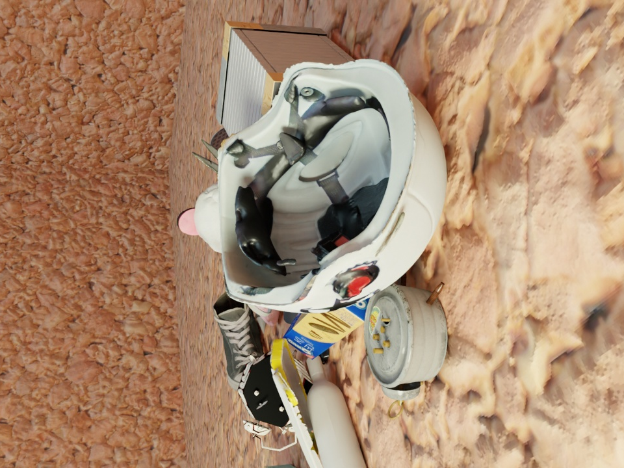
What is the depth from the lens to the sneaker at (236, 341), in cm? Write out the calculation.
Edge pixels: (218, 297), (238, 388)
True size across the view ≈ 18.8 cm
Size in the image = √((238 - 218)² + (388 - 297)²) = 93 px
Focal length ≈ 600 px
Depth = focal length × true size / size in the image = 600 × 18.8 / 93 = 121.3 cm
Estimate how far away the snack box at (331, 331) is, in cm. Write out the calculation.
Edge pixels: (283, 337), (364, 319)
True size across the view ≈ 10.8 cm
Size in the image = √((364 - 283)² + (337 - 319)²) = 83 px
Depth = focal length × true size / size in the image = 600 × 10.8 / 83 = 78.1 cm
